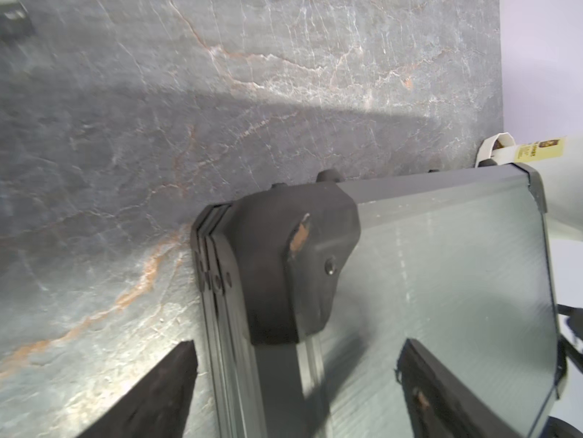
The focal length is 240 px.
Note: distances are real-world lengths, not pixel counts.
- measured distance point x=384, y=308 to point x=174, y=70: 18 centimetres
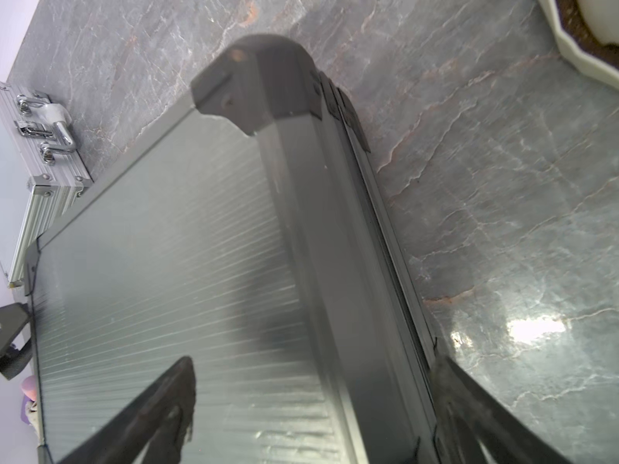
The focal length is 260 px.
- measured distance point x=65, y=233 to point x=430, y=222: 27 centimetres
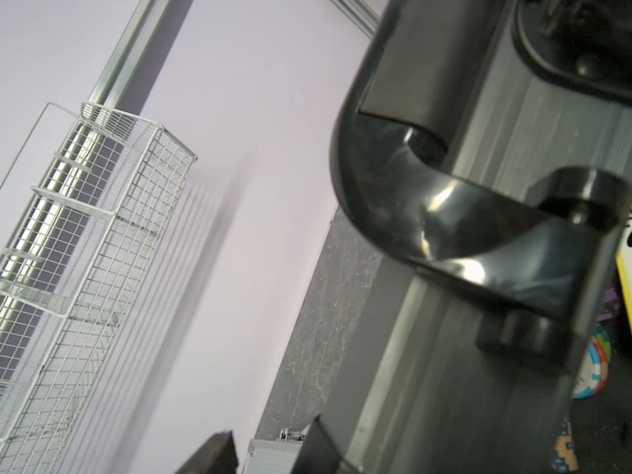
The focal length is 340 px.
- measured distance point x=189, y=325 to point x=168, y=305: 5 centimetres
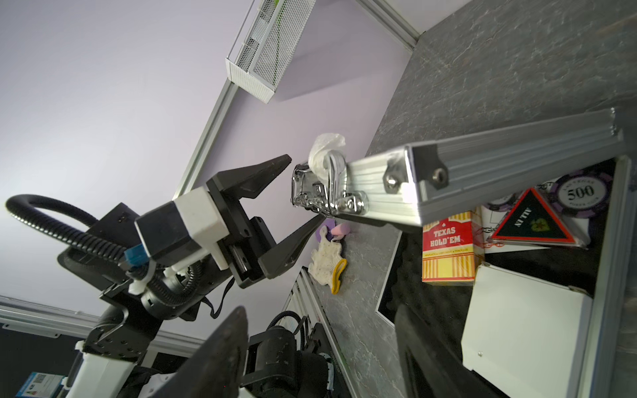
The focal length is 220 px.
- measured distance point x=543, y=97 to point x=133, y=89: 74 centimetres
